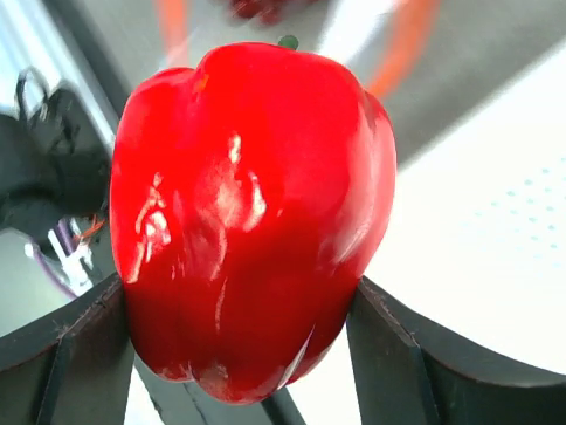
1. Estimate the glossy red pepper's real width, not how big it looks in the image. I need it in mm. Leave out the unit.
72
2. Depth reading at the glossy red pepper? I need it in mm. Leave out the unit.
97
